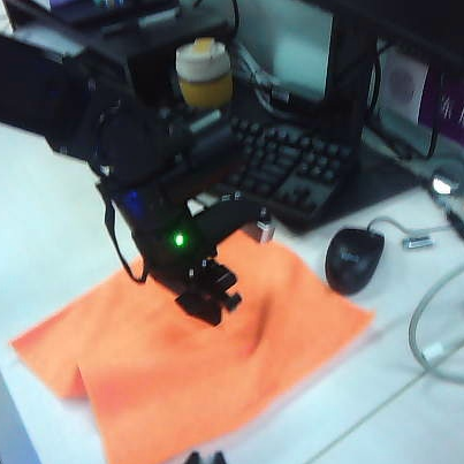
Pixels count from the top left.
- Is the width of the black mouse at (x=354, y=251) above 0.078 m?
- no
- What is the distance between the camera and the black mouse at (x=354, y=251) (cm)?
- 60.4 cm from the camera.
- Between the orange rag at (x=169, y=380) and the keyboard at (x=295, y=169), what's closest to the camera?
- The orange rag is the nearer one.
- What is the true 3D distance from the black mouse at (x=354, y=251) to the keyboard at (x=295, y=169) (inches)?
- Straight line: 6.2 in.
